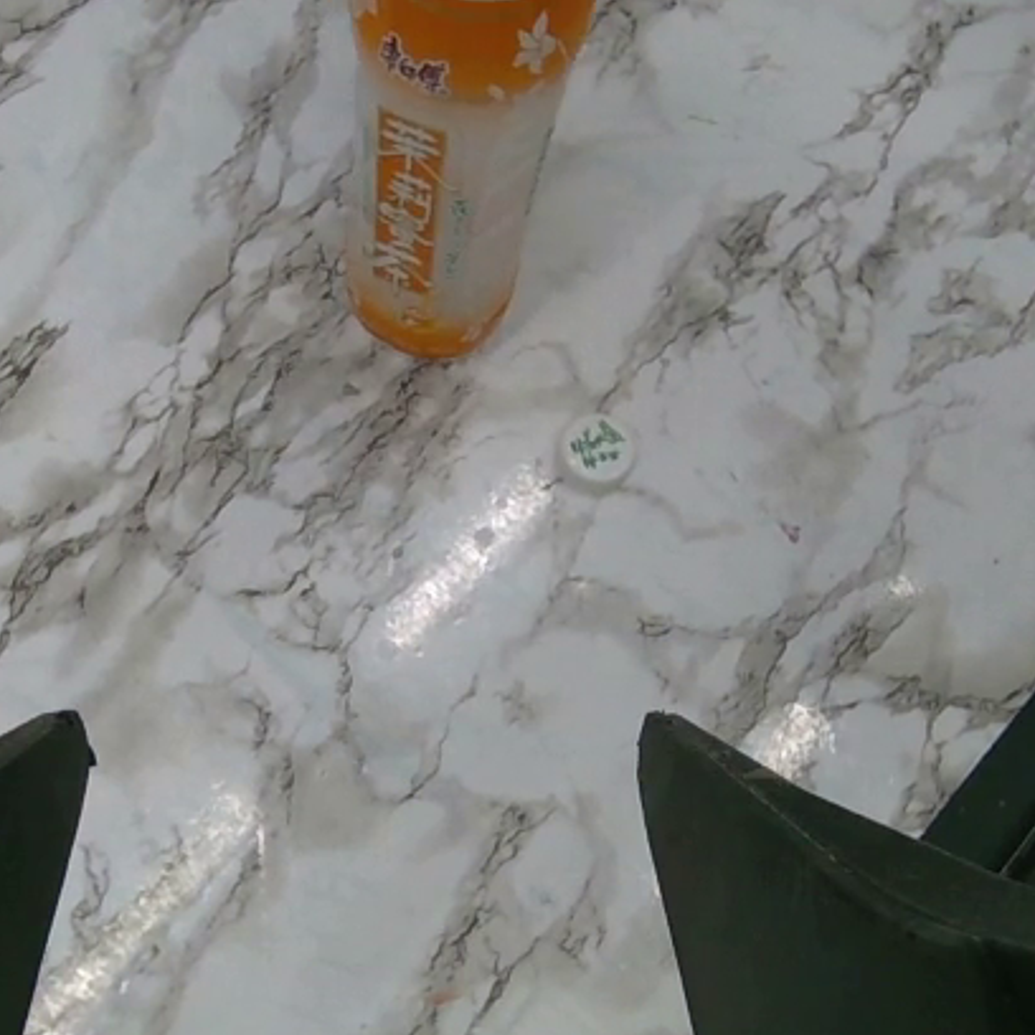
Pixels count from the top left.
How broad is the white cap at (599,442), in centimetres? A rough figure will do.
about 3 centimetres
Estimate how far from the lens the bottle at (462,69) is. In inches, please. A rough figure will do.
about 10 inches
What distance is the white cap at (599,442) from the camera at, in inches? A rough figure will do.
about 15 inches
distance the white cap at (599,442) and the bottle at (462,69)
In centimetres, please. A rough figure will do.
about 16 centimetres
